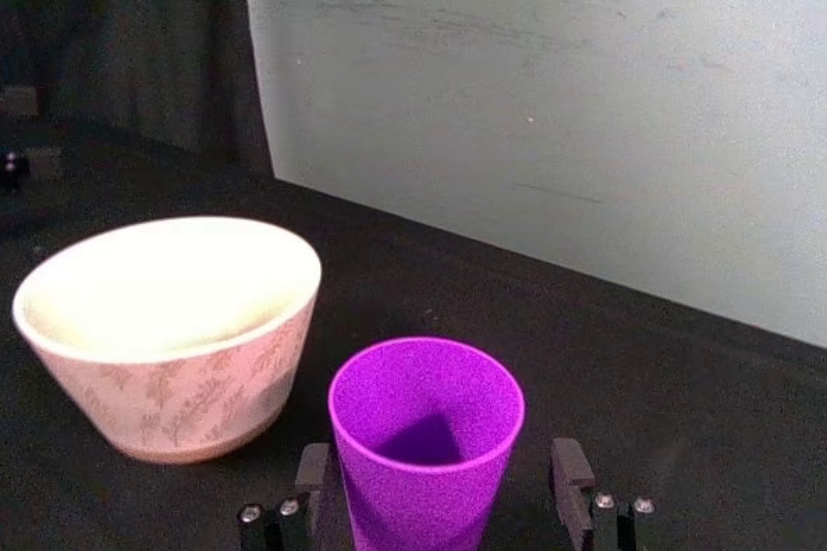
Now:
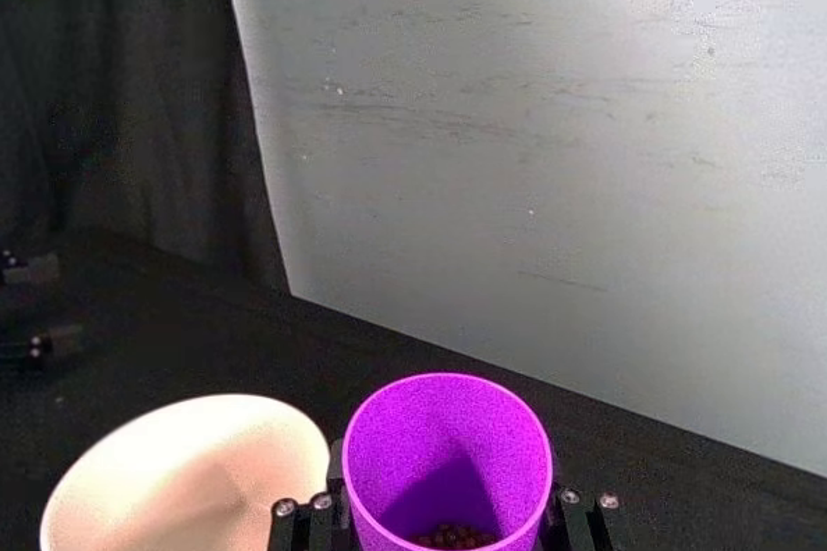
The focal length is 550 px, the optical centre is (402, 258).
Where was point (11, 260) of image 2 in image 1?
out of view
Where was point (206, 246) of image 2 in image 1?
[193, 151]
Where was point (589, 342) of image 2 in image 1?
[580, 258]
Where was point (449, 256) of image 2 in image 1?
[443, 167]
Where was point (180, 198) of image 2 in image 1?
[167, 96]
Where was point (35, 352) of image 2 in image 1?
[10, 167]
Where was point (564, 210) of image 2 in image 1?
[565, 118]
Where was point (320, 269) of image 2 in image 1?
[310, 182]
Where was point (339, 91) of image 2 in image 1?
out of view
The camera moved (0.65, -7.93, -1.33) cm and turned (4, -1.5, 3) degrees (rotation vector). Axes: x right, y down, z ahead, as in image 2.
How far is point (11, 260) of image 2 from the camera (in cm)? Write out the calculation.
Match in image 1: out of view, so can't triangulate
Depth ≈ 39.7 cm
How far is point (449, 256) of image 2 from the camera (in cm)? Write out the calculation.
Match in image 1: (443, 167)
Lens distortion: small
Without the rotation = (443, 167) rotated by (-4, 1.5, -3) degrees = (453, 204)
Parallax in y = 204 - 256 = -52 px
Pixels from centre = 204 - 258 = -54 px
Depth = (focal length * move down - pixels from centre * move ahead) / parallax = (550 * (-7.93) - (-54) * (-1.33)) / (-52) = (-4361.5 - 71.82) / (-52) = -4433.32 / (-52) = 85.3 cm
